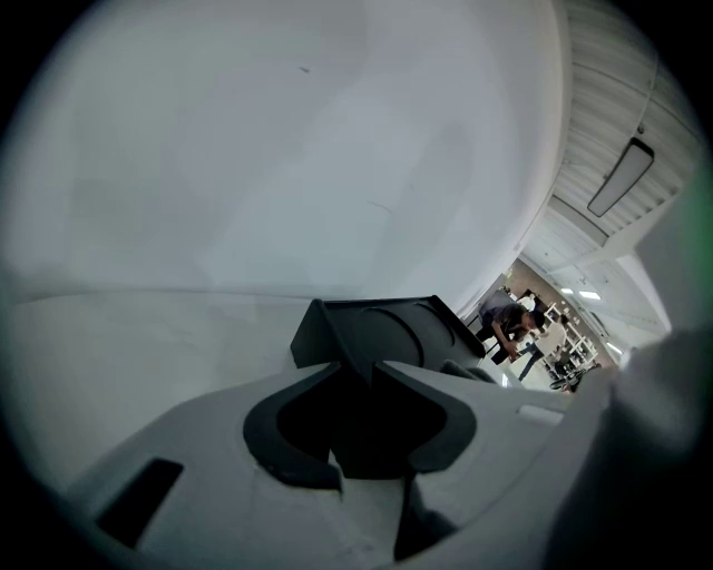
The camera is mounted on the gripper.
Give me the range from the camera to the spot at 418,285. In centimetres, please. 50.5
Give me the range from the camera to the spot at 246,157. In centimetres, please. 11.1
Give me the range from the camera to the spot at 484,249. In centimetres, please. 68.7
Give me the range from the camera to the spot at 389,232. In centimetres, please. 27.5
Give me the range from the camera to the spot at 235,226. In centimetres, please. 14.9
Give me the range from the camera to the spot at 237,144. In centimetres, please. 9.9
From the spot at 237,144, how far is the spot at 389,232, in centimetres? 23.6
